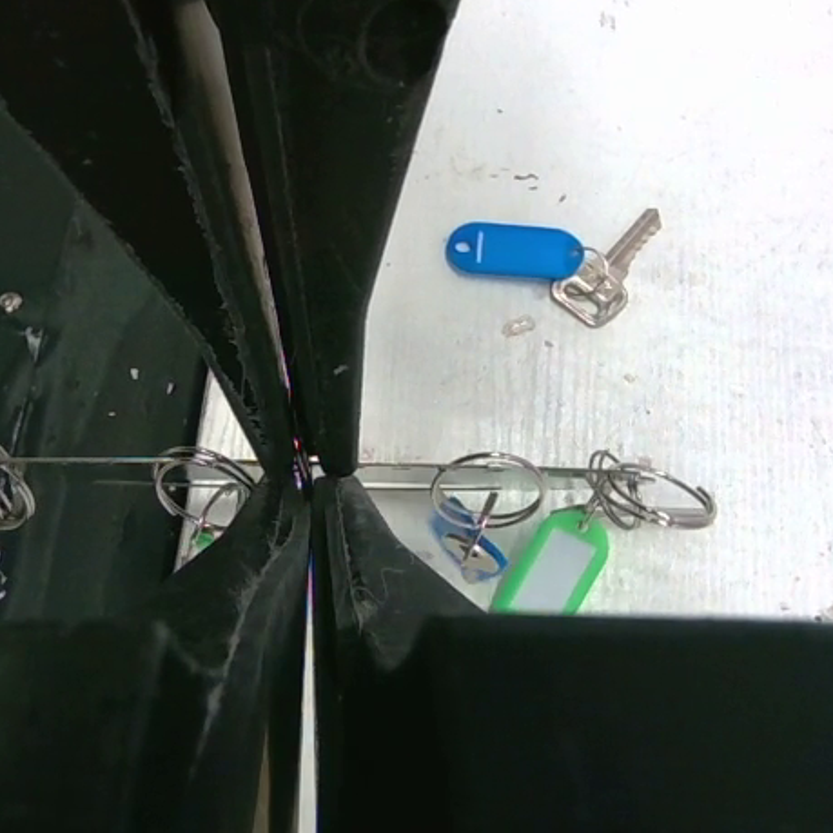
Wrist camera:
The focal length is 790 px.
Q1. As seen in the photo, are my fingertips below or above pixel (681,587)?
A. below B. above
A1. B.

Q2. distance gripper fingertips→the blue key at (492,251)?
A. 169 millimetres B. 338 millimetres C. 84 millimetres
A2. A.

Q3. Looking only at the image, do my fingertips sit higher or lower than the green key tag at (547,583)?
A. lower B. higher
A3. B.

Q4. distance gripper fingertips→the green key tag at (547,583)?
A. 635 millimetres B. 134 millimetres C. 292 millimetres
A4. B.

